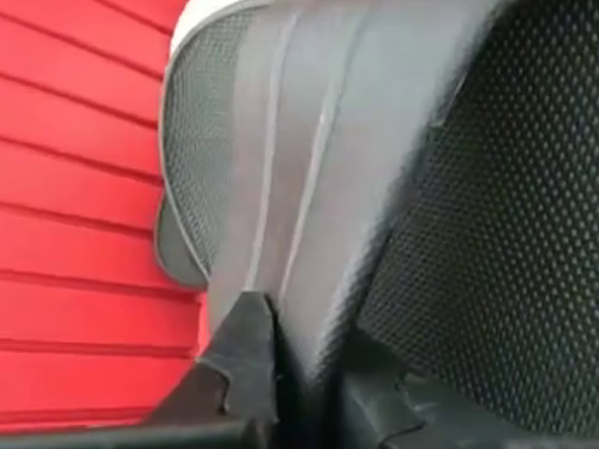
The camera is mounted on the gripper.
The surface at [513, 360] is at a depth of 5.0 inches.
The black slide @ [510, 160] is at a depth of 4.8 inches.
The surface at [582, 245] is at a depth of 4.7 inches.
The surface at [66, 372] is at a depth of 10.1 inches.
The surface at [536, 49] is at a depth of 4.5 inches.
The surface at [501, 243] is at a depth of 5.0 inches.
